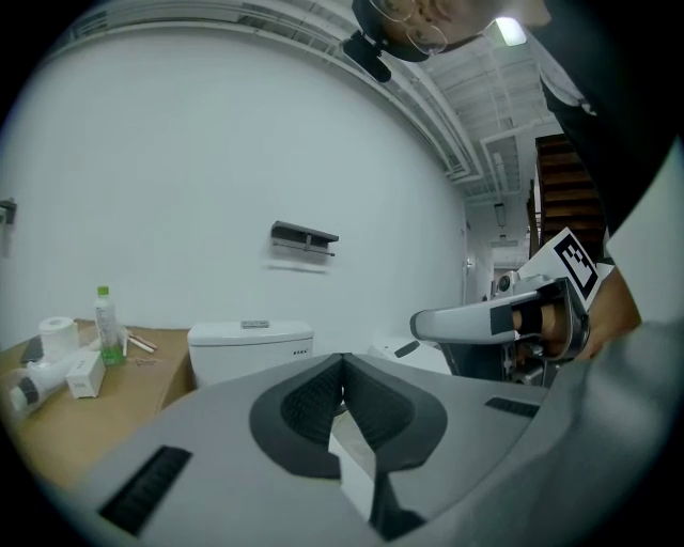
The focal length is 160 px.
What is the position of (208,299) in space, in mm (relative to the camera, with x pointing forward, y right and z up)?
(506, -494, -94)

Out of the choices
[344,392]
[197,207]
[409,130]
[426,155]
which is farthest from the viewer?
[426,155]

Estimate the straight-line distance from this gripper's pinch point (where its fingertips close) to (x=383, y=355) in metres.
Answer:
0.811

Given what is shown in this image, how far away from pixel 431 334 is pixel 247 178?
79.1 centimetres

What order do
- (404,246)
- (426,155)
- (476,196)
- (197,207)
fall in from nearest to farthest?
1. (197,207)
2. (404,246)
3. (426,155)
4. (476,196)

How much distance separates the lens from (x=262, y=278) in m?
0.626

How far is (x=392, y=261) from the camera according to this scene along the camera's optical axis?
1.103m

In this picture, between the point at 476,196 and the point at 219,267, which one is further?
the point at 476,196

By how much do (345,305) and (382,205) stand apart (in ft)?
2.321

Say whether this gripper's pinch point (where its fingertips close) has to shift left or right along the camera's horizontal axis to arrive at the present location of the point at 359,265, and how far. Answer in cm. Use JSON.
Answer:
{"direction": "right", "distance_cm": 10.1}

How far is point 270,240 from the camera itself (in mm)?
642

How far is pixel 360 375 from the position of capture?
83 millimetres

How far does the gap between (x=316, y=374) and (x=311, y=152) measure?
0.970m

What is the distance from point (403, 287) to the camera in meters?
1.186

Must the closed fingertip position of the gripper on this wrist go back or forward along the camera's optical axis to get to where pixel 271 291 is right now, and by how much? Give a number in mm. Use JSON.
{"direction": "forward", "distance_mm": 540}

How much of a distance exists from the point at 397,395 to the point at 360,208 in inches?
38.68

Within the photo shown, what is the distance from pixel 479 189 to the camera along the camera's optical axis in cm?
227.2

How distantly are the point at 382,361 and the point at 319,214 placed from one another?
0.775m

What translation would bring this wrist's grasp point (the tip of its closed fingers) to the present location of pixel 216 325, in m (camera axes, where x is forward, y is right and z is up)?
(0.287, -0.373, -0.096)

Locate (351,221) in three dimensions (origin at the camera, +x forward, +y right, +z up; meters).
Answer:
(0.886, 0.058, 0.300)

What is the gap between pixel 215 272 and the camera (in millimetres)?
520

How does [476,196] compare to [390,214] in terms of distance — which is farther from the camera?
[476,196]

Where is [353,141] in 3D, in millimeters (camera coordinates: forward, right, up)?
(892, 83, 884)

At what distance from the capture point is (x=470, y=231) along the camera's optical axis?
2584 mm

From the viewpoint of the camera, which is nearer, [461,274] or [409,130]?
[409,130]

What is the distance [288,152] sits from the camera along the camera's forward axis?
0.660 meters

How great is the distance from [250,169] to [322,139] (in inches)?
18.42
